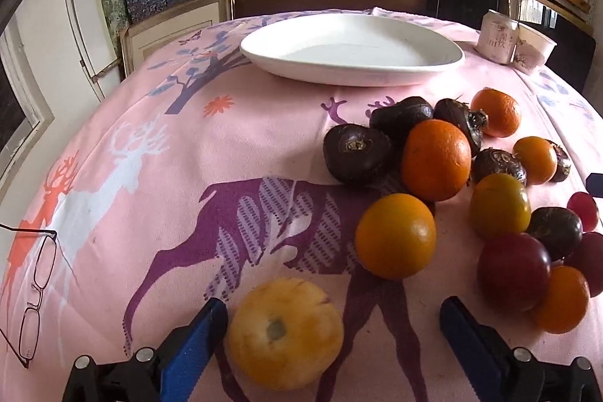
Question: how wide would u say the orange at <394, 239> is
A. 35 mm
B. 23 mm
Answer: A

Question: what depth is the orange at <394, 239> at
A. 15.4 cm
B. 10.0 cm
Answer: B

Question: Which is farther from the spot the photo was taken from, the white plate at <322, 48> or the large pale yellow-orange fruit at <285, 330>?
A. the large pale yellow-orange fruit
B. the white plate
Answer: B

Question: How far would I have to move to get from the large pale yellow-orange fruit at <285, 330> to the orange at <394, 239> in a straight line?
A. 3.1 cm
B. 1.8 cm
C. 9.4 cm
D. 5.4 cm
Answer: D

